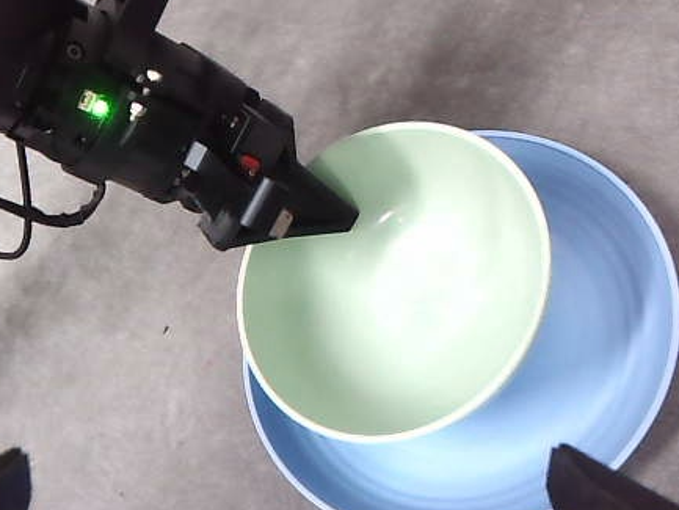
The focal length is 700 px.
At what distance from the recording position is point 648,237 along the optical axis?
1.006ft

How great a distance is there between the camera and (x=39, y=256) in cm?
49.9

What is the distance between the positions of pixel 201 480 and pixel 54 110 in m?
0.203

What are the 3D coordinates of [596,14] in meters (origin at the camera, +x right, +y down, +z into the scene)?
(0.135, -0.126, 0.394)

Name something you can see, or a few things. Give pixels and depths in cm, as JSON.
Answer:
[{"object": "bowl", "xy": [403, 286], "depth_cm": 34.1}, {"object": "plate", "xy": [607, 396], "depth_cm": 30.0}]

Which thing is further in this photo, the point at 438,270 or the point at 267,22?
the point at 267,22

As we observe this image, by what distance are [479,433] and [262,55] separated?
303 millimetres

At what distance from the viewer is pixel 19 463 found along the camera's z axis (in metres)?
0.114

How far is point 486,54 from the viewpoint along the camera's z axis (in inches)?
16.26

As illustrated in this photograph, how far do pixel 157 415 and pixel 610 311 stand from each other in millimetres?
243

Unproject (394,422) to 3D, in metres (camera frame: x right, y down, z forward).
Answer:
(0.023, 0.071, 0.297)

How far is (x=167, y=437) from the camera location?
384 millimetres

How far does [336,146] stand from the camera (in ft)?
1.086

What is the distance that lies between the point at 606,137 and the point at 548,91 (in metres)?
0.043

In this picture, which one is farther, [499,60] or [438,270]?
[499,60]

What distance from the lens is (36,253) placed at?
0.502 meters

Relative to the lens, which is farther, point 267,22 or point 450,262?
point 267,22

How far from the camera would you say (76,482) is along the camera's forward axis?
39.6 cm
